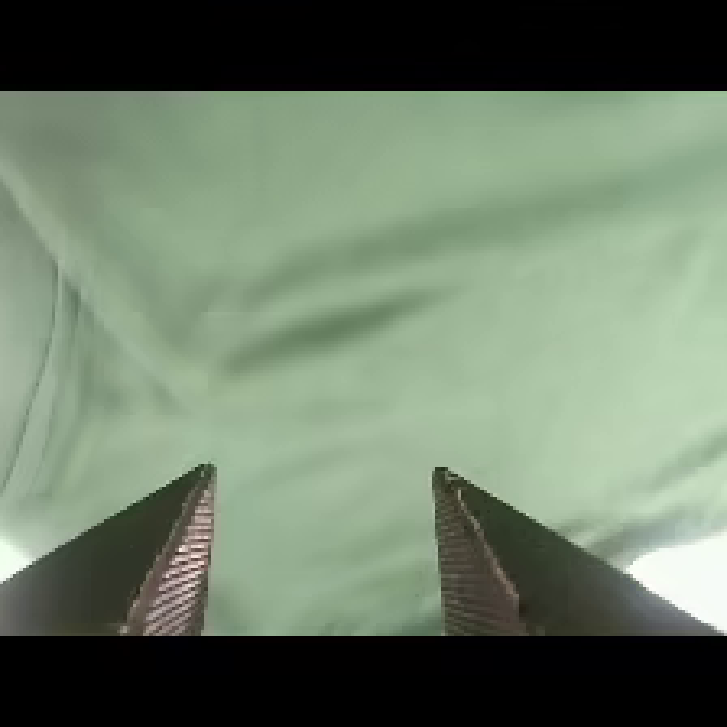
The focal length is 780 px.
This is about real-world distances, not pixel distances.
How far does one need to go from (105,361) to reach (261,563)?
120 mm

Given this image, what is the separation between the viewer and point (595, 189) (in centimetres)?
24.1

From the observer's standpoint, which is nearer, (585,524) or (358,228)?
(358,228)

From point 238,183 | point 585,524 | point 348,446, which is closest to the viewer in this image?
point 238,183

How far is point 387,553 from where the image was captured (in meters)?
0.330

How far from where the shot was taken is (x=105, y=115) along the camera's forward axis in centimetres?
16.8

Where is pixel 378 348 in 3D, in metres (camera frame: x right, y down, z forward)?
(0.012, -0.009, 0.249)

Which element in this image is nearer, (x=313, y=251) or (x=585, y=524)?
(x=313, y=251)

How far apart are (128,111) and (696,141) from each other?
0.175m

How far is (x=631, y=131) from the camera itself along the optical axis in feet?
0.758

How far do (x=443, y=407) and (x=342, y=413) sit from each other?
4.1 cm

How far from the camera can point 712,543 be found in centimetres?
47.0

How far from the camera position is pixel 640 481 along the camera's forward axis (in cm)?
38.1

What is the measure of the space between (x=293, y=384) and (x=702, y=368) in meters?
0.194

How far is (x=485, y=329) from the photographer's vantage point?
26.3 cm

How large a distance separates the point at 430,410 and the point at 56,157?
0.156m

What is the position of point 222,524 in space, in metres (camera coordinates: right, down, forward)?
(-0.041, 0.052, 0.274)

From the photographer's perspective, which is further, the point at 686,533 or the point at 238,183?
the point at 686,533

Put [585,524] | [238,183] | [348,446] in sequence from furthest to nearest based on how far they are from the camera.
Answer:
1. [585,524]
2. [348,446]
3. [238,183]

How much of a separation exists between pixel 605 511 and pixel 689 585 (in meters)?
0.164

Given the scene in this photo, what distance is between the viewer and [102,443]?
229 mm

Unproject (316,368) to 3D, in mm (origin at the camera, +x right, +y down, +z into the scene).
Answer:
(-7, -2, 243)

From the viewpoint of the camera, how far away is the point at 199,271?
0.204 meters
